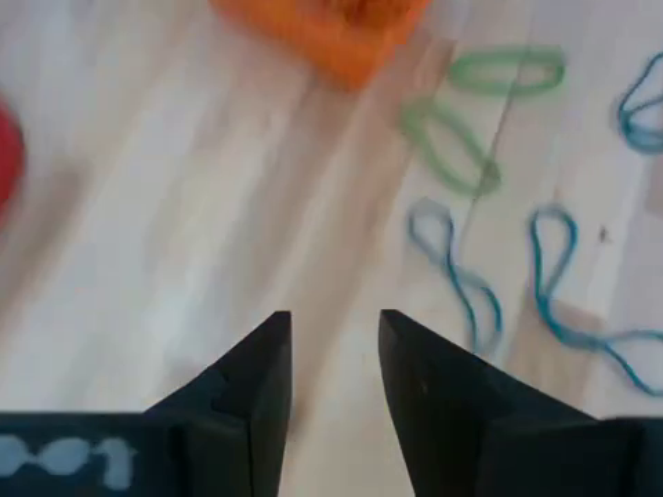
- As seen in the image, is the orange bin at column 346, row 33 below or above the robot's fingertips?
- above
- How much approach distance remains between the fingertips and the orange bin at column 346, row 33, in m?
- 0.175m
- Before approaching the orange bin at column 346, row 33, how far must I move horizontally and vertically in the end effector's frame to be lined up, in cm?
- 1.5cm right, 8.5cm up
